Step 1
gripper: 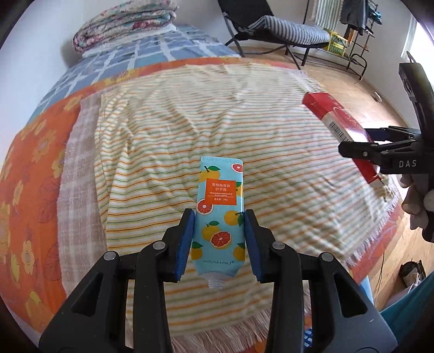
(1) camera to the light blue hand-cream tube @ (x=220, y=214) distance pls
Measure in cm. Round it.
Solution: 12 centimeters
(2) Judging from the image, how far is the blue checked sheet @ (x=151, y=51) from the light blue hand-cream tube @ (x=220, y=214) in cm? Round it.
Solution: 76 centimeters
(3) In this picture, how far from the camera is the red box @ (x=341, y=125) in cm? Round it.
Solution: 15 centimeters
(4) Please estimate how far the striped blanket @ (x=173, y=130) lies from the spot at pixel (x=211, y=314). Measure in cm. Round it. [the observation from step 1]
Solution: 23 centimeters
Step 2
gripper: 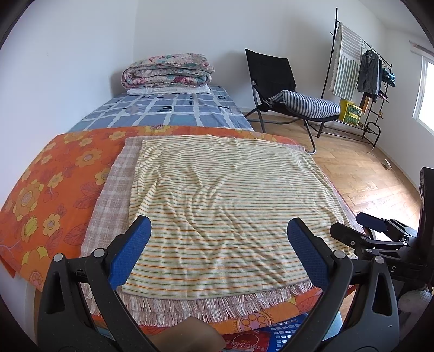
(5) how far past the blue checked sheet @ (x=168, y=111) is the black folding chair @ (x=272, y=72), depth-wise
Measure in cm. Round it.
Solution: 57 centimeters
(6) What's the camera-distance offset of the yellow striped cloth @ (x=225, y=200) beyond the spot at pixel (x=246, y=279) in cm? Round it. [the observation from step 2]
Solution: 12 centimeters
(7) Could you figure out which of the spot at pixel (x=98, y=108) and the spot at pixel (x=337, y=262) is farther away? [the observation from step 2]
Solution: The spot at pixel (x=98, y=108)
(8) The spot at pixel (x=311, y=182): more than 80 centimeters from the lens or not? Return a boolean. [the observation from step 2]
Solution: False
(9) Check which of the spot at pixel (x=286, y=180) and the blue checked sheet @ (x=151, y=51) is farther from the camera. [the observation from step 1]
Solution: The blue checked sheet @ (x=151, y=51)
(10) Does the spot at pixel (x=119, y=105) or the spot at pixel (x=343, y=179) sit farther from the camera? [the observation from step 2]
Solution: The spot at pixel (x=343, y=179)
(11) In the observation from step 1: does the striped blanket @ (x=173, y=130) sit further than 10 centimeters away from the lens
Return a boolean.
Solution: True
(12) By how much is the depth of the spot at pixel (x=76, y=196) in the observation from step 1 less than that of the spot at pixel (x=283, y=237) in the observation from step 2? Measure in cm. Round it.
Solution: 12 centimeters
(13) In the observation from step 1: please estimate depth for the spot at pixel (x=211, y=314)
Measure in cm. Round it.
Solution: 12 centimeters
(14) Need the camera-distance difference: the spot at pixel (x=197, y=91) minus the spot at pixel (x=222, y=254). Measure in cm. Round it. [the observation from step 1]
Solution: 19 centimeters
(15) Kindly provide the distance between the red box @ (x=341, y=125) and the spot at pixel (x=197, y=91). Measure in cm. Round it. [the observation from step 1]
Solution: 25 centimeters
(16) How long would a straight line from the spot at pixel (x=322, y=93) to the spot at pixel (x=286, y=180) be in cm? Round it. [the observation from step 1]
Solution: 14 centimeters
